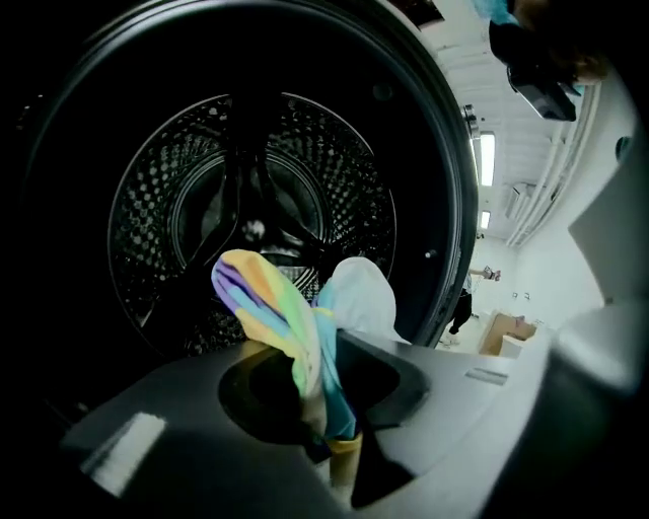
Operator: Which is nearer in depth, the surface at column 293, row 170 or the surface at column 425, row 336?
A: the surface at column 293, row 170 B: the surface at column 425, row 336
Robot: B
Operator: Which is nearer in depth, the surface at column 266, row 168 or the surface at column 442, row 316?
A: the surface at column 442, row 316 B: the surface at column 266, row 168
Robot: A
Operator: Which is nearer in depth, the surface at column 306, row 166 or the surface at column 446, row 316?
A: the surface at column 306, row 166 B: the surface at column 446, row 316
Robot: B
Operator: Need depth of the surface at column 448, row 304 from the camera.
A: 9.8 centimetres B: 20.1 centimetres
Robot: B
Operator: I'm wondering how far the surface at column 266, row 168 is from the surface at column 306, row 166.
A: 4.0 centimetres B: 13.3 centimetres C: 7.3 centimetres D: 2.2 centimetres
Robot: B
